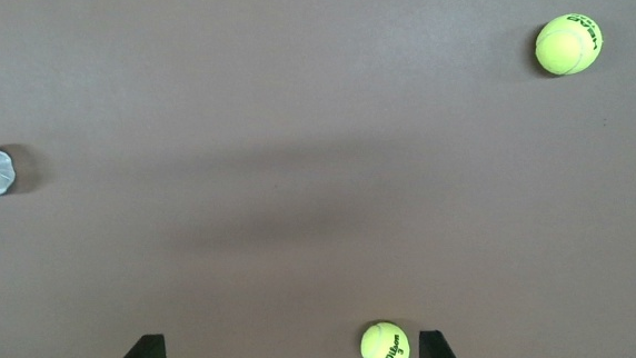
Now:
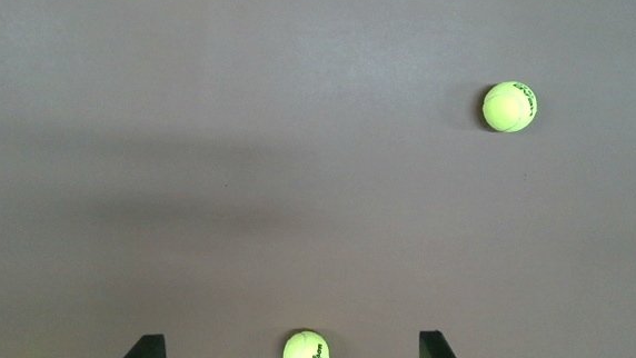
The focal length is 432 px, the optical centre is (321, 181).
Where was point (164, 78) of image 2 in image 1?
[198, 92]
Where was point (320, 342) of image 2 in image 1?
[397, 333]
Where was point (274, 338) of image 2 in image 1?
[351, 332]
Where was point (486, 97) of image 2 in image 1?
[537, 39]
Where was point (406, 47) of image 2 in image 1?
[435, 5]
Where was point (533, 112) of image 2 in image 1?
[597, 45]
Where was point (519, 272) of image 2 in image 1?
[617, 233]
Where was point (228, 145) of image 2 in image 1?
[270, 145]
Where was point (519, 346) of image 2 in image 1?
[633, 317]
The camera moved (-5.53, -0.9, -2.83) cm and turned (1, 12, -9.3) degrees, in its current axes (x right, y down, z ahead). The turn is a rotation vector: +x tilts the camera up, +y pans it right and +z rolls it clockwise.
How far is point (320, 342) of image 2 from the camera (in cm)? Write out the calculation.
Same point in image 1: (397, 333)
Lens distortion: small
With the camera's turn undone = (397, 333) rotated by (-1, -12, 9.3) degrees = (280, 343)
Disparity in x = 280 − 320 = -40 px
Pixels from centre = 280 − 321 = -41 px
Depth = (focal length × move right − pixels from centre × move ahead) / disparity = (432 × (-5.53) − (-41) × (-2.83)) / (-40) = (-2388.96 − 116.03) / (-40) = -2504.99 / (-40) = 62.6 cm
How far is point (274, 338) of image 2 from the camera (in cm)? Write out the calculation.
Same point in image 1: (351, 332)
Lens distortion: small
With the camera's turn undone = (351, 332) rotated by (-1, -12, 9.3) degrees = (234, 338)
Disparity in x = 234 − 274 = -40 px
Pixels from centre = 234 − 321 = -87 px
Depth = (focal length × move right − pixels from centre × move ahead) / disparity = (432 × (-5.53) − (-87) × (-2.83)) / (-40) = (-2388.96 − 246.21) / (-40) = -2635.17 / (-40) = 65.9 cm
